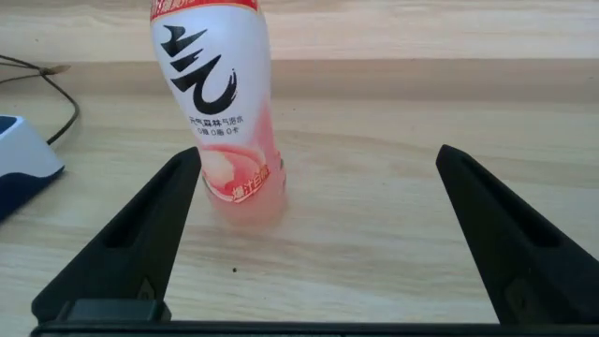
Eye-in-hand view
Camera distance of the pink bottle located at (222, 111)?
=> 6.7 inches
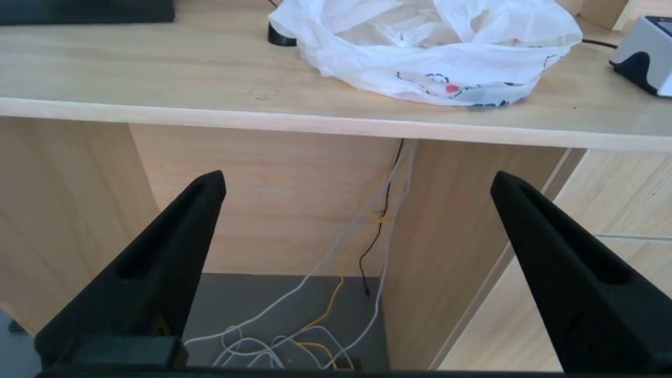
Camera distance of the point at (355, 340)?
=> 44.1 inches
